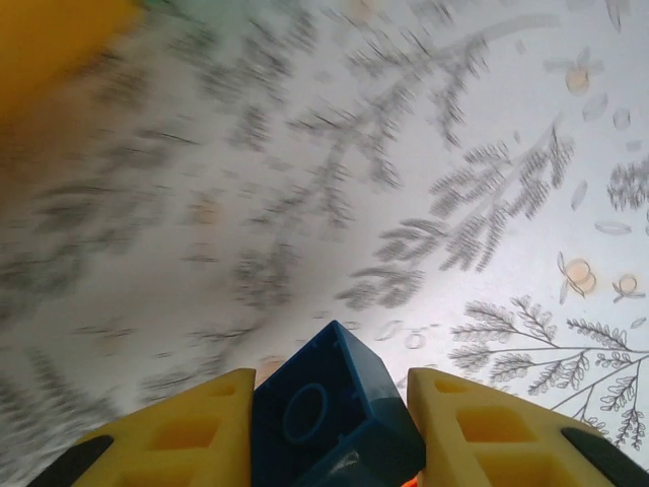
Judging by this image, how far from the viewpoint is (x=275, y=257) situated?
0.153 meters

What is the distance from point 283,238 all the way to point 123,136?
73 millimetres

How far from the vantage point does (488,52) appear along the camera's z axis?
150 mm

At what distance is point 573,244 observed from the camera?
0.153 m

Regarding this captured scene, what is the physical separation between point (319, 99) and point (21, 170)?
0.388ft

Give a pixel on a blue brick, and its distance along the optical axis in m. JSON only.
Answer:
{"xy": [316, 418], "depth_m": 0.083}

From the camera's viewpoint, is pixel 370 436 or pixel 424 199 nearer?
pixel 370 436

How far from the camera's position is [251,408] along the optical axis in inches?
3.16

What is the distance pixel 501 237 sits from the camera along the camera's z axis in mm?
153

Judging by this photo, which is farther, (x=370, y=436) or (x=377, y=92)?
(x=377, y=92)

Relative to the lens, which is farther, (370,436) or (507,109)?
(507,109)

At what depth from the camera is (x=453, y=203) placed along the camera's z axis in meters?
0.152

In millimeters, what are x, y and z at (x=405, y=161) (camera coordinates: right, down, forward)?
(30, -32, 151)

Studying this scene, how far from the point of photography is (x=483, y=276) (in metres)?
0.153

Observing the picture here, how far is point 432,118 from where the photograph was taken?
151 mm

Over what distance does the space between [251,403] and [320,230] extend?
0.083m

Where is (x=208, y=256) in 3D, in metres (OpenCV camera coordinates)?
(-0.046, 0.005, 0.152)

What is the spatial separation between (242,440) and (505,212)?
0.126 m
